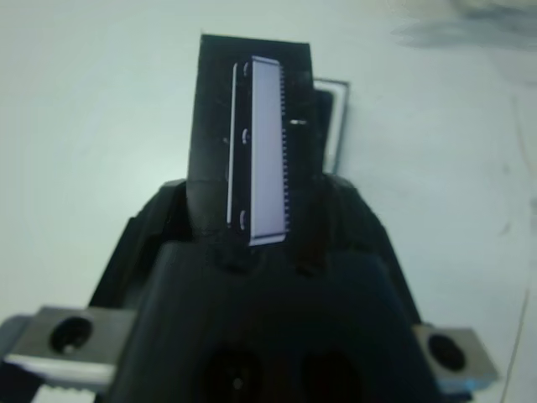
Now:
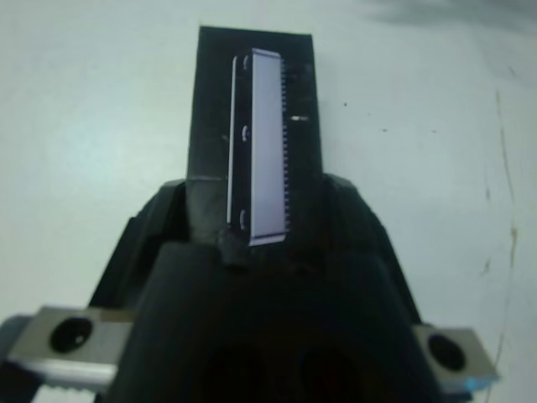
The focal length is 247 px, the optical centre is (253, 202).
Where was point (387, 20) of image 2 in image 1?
[417, 47]
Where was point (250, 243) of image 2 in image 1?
moved
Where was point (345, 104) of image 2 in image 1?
[381, 99]
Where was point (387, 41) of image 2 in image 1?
[416, 60]
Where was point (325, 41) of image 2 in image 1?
[368, 60]
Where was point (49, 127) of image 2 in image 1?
[181, 106]
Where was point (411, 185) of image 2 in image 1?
[436, 158]
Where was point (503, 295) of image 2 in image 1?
[530, 259]
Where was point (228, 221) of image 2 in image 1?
moved
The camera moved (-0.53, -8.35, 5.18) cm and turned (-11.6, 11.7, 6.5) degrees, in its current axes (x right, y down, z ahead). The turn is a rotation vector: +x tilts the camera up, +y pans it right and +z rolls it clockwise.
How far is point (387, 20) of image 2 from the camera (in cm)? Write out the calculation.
Same point in image 1: (417, 47)
Lens distortion: small
With the camera's turn undone = (417, 47) rotated by (11.6, -11.7, -6.5) degrees = (351, -28)
Parallax in y = -28 − 20 = -48 px
Pixels from centre = -28 − 202 = -230 px
Depth = (focal length × move down − pixels from centre × move ahead) / parallax = (247 × (-8.35) − (-230) × 5.18) / (-48) = (-2062.45 − (-1191.4)) / (-48) = -871.05 / (-48) = 18.1 cm
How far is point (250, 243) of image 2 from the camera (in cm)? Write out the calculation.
Same point in image 1: it moved, so can't triangulate
Depth by eye ≈ 9.0 cm
